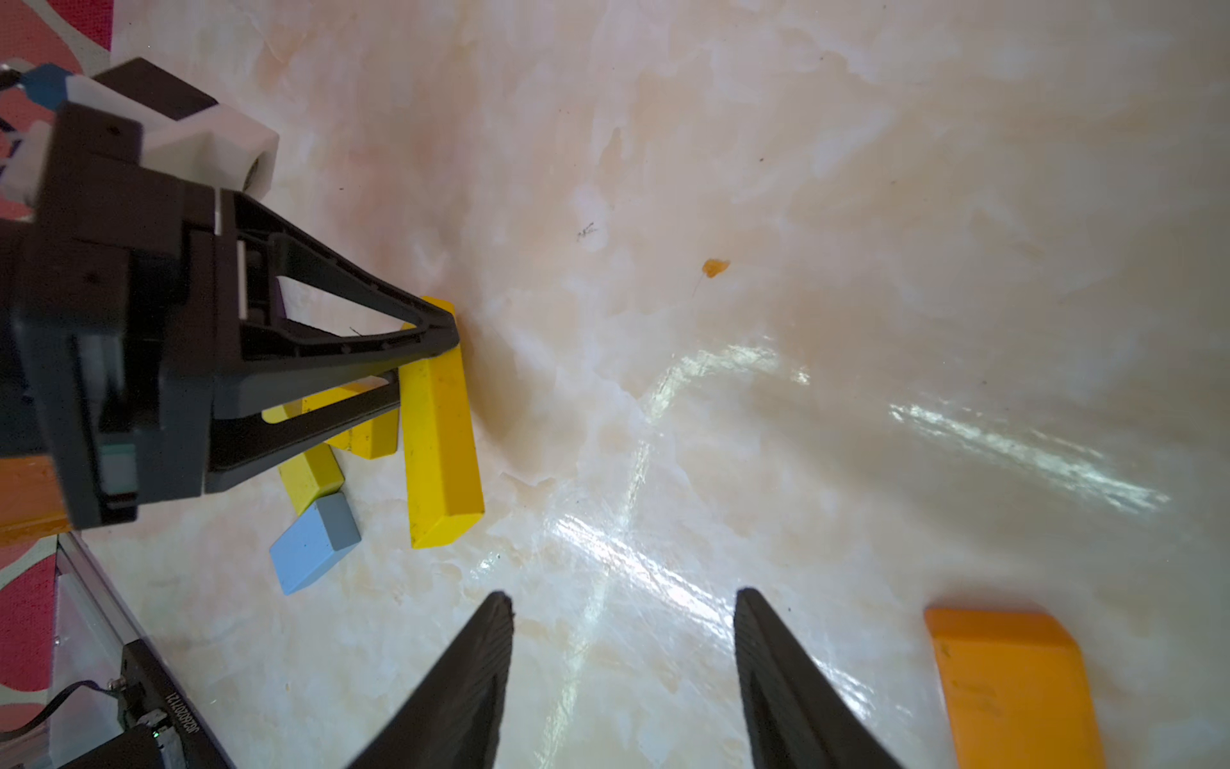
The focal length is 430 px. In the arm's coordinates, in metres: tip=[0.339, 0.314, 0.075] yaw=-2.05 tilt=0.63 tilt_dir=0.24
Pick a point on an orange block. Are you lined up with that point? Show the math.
Orange block: pixel (1013, 685)
Going straight down, the gripper lands at: (696, 529)
Offset right in the picture ≈ 0.082 m
Offset up in the picture ≈ -0.019 m
Picture right, in the arm's axes = (cos(yaw), sin(yaw)) = (cos(-2.05), sin(-2.05)) = (-0.461, -0.887)
Picture up, in the arm's axes = (-sin(yaw), cos(yaw)) = (0.887, -0.461)
Move = offset right * picture right + offset up * picture up = 0.082 * (-0.461, -0.887) + (-0.019) * (0.887, -0.461) = (-0.055, -0.064) m
New position = tip + move = (0.339, 0.314) + (-0.055, -0.064) = (0.284, 0.250) m
Distance to move = sqrt((-0.055)^2 + (-0.064)^2) = 0.084 m
Lined up (within 0.02 m)? 0.084 >= 0.02, so no
